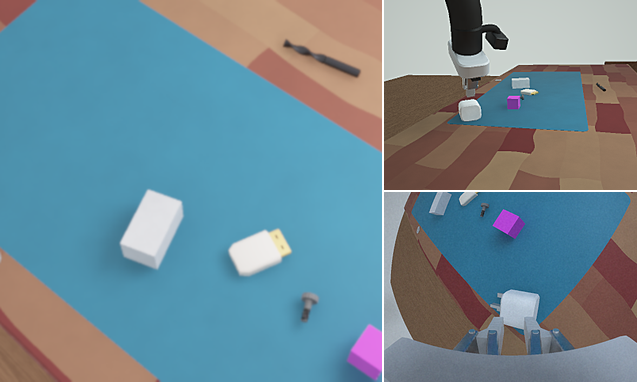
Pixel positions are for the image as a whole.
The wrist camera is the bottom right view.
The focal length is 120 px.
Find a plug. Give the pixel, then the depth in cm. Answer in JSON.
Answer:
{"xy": [516, 307], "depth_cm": 13.6}

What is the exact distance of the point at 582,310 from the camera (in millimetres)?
141

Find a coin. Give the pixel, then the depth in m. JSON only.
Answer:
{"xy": [418, 229], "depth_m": 0.277}

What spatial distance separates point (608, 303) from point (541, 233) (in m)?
0.14

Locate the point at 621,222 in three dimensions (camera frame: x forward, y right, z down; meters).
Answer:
(0.096, 0.155, -0.093)

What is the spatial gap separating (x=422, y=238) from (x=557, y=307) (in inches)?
15.48

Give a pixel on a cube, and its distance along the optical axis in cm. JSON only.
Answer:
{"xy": [509, 223], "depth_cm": 13.5}

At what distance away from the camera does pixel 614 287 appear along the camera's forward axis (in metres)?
0.12

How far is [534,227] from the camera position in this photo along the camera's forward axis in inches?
5.91

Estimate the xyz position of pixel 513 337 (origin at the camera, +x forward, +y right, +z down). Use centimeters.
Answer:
(19.1, 0.4, 8.6)

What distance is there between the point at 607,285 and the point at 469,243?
9.11 inches

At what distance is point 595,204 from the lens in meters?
0.11

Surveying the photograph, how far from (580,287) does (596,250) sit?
0.182 feet

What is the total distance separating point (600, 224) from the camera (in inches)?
4.41

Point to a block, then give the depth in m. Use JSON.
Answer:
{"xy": [440, 202], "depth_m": 0.193}

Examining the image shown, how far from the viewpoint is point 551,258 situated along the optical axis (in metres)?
0.15

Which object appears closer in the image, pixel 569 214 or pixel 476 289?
pixel 569 214

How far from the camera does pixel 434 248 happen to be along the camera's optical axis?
24.6 cm

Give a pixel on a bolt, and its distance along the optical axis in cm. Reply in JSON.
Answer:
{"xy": [484, 207], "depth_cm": 16.5}

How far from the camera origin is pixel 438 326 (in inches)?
71.64

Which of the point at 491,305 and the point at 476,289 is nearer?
the point at 491,305

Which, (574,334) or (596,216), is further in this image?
(574,334)
